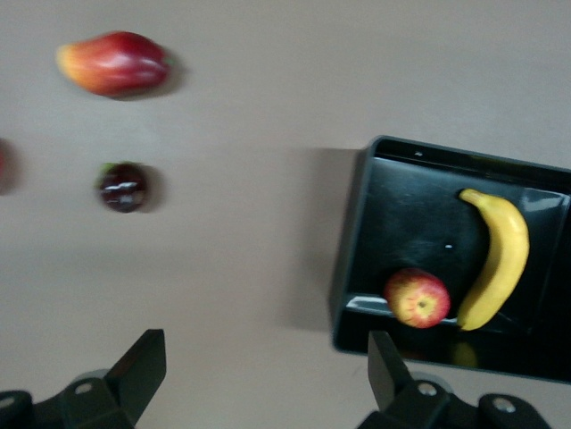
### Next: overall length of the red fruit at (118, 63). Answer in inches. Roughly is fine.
4 in

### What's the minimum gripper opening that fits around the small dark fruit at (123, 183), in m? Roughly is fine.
0.06 m

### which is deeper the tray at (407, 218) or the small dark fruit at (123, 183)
The tray

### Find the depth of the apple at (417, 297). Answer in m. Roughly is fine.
0.42 m

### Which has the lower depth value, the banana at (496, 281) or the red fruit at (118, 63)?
The red fruit

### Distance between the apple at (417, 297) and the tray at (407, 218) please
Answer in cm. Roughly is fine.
11 cm

